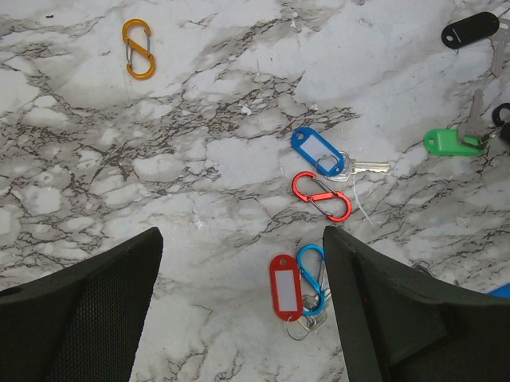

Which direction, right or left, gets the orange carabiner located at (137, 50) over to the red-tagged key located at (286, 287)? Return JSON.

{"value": "right"}

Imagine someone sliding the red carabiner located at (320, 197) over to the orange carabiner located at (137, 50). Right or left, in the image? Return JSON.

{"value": "left"}

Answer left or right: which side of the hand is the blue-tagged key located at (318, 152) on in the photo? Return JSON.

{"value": "right"}

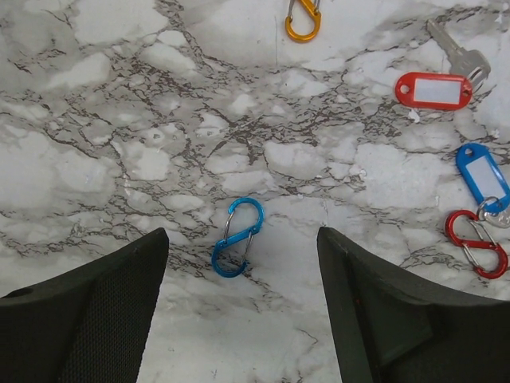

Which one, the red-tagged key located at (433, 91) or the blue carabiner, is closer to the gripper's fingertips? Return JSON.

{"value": "blue carabiner"}

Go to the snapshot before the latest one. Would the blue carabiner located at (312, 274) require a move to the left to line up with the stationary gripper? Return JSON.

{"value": true}

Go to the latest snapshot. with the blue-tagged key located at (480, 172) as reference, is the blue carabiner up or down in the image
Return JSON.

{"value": "down"}

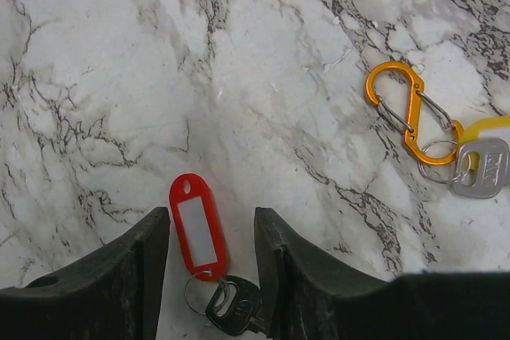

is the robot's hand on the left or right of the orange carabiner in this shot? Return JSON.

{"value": "left"}

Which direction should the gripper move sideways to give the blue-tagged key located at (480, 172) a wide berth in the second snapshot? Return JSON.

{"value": "left"}

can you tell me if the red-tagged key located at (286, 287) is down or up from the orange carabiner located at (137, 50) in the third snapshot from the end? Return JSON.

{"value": "down"}

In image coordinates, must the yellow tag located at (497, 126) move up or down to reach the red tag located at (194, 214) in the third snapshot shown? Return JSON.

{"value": "down"}

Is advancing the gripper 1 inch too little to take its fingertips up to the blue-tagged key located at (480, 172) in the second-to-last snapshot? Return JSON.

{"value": true}

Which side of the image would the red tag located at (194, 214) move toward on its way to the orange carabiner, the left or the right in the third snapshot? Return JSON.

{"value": "right"}

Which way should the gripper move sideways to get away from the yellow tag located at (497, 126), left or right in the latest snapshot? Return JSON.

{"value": "left"}

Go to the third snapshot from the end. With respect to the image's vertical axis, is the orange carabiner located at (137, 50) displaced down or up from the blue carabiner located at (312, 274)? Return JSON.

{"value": "up"}

